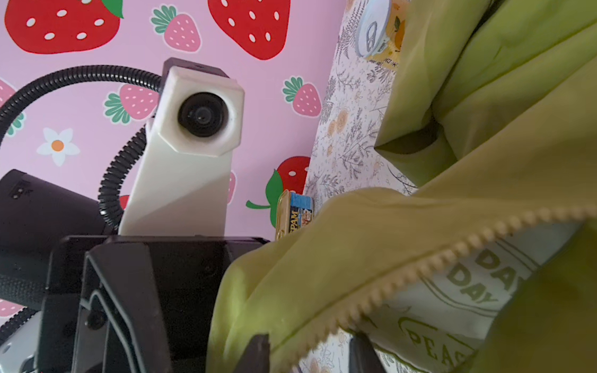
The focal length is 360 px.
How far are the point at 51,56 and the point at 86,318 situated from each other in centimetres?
63.9

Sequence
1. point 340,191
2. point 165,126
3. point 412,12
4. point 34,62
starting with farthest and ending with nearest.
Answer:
point 34,62 > point 340,191 > point 412,12 > point 165,126

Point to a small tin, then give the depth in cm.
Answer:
(293, 211), 61.1 cm

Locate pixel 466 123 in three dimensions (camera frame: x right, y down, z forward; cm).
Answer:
(11.1, -4.0, 23.1)

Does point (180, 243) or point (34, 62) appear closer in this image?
point (180, 243)

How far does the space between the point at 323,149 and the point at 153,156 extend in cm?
49.6

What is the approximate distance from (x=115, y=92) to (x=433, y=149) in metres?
0.60

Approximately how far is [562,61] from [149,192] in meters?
0.22

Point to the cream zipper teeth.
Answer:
[521, 221]

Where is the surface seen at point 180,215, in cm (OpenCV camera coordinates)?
(-5.6, 1.2, 17.4)

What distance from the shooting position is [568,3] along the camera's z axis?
17.2 cm

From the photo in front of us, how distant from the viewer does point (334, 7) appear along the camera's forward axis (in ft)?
2.42

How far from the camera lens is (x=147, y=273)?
0.13 meters

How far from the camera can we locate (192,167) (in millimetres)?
166

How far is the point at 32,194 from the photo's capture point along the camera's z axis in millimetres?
209

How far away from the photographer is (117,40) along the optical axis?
2.081ft

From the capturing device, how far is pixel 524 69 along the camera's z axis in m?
0.20

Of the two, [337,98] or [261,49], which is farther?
[261,49]

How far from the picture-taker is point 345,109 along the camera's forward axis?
577mm
